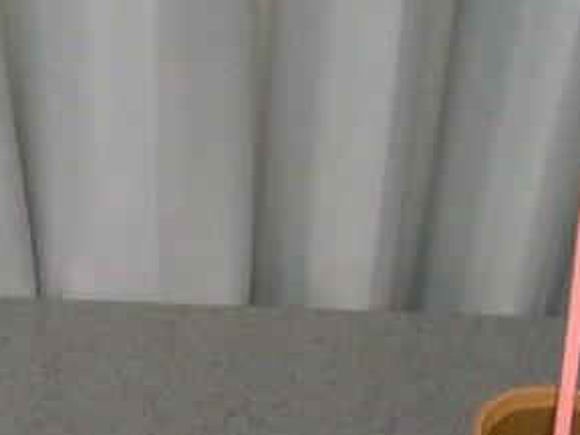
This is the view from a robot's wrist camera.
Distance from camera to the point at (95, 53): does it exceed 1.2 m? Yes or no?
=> No
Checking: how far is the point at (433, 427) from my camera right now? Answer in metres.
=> 0.523
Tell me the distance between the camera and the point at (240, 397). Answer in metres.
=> 0.535
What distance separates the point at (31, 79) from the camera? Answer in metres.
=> 0.565
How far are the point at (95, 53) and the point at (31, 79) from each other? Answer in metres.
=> 0.059
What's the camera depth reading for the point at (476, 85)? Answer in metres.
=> 0.601
